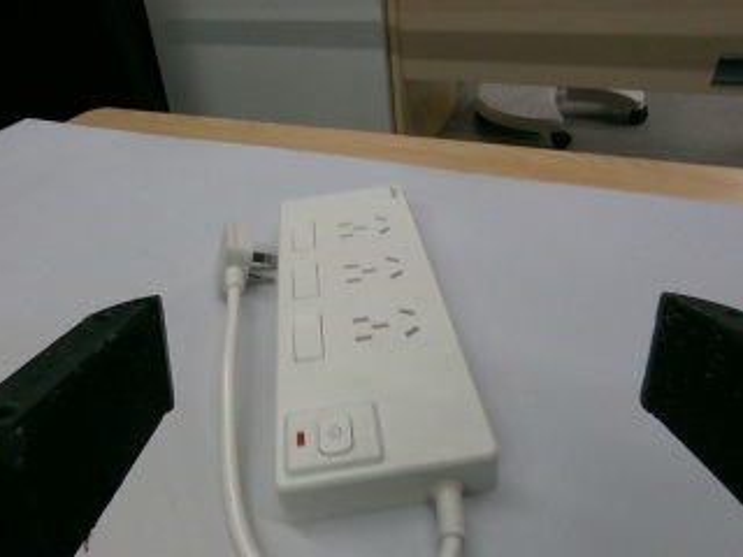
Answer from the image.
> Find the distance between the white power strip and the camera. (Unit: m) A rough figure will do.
It's roughly 0.20 m from the lens.
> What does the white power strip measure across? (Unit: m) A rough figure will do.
Something like 0.08 m.
